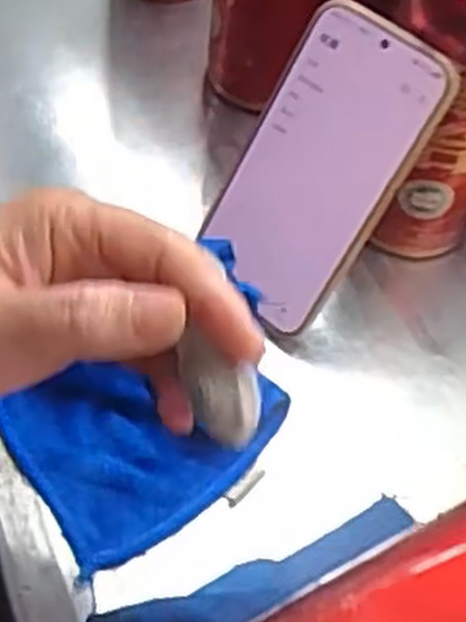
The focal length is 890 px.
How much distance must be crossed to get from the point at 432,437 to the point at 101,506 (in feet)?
0.595

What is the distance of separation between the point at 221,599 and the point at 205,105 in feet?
1.110

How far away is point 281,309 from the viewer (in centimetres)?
45.5

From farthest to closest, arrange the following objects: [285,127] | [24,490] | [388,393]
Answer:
[388,393] > [285,127] > [24,490]

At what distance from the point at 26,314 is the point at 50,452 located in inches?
6.47

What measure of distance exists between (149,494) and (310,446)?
10.9 cm

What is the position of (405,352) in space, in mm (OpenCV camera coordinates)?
(88, 20, 476)

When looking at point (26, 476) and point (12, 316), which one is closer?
point (12, 316)

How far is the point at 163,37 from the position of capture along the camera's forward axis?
59.8cm

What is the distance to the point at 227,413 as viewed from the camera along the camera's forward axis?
0.270 metres

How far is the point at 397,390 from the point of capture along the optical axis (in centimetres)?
47.9

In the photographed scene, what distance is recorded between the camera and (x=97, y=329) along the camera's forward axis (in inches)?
10.01

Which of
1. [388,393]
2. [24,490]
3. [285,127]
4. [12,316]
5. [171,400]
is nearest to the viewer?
[12,316]

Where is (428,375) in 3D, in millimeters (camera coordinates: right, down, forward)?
(100, 32, 477)

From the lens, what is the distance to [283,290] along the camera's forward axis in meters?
0.449

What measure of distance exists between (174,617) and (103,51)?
403mm

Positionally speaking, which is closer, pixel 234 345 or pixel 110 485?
pixel 234 345

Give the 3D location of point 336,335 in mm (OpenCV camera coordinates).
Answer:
(53, 12, 473)

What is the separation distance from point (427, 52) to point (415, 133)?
1.44 inches

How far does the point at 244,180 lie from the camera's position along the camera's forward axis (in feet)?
1.478

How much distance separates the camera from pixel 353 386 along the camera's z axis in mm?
479

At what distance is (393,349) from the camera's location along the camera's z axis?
1.562 feet
